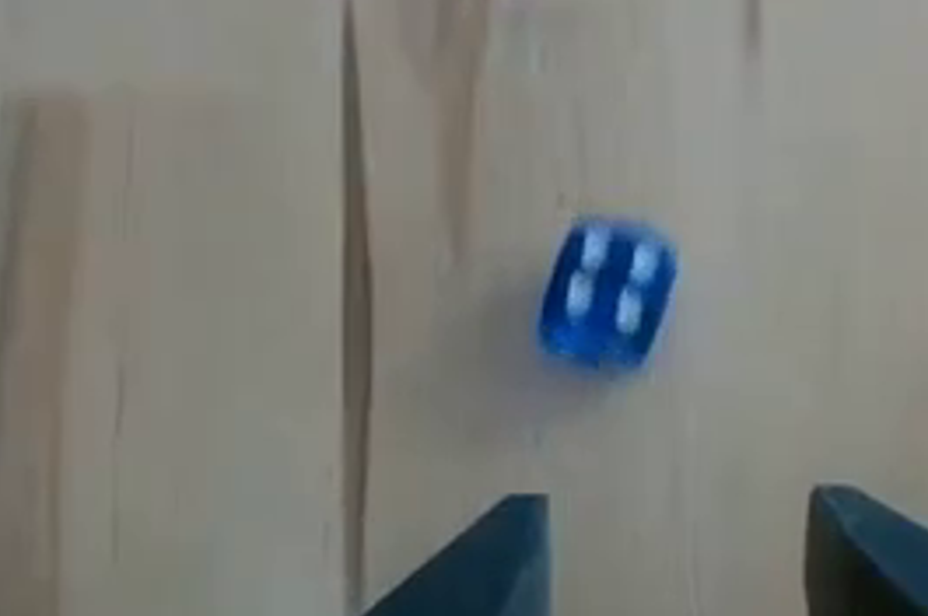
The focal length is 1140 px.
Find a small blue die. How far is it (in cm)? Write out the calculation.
Location: (611, 285)
Edges: (585, 361), (632, 222)
Size in pixels = sqrt((632 - 585)**2 + (361 - 222)**2) = 147 px
Physical size ~ 1.7 cm
Distance = focal length * physical size / size in pixels = 1140 * 1.7 / 147 = 13.2 cm
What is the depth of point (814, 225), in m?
0.15
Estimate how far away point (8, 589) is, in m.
0.13
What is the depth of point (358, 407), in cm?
13.8
